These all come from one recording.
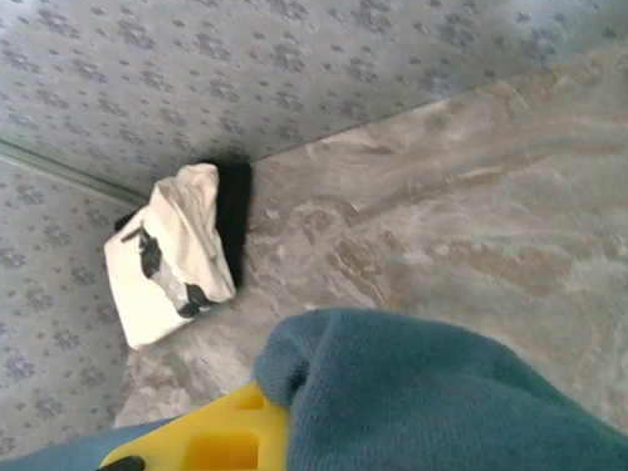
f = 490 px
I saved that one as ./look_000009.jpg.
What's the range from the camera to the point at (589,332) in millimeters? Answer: 428 mm, roughly.
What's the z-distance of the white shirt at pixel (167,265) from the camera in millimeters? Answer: Roughly 754 mm.
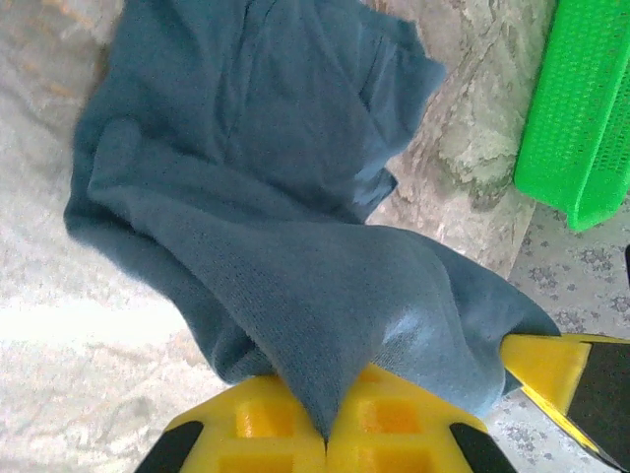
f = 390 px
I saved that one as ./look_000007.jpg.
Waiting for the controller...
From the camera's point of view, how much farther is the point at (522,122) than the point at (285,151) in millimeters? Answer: The gap is 240 mm.
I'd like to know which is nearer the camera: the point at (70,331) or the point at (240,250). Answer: The point at (240,250) is the nearer one.
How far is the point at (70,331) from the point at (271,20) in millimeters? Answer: I get 223 mm.
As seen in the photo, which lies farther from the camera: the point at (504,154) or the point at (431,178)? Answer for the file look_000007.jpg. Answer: The point at (504,154) is the farther one.
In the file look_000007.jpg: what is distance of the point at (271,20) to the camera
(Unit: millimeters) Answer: I'd say 240 mm.
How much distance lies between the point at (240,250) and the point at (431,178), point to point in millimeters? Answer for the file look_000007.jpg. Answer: About 357 mm, straight-line.
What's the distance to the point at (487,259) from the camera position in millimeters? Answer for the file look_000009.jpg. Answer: Looks like 504 mm.
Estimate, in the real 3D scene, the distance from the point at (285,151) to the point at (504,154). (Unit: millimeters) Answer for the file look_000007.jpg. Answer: Close to 360 mm.
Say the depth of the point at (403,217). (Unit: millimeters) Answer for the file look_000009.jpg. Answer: Looks like 586 mm.
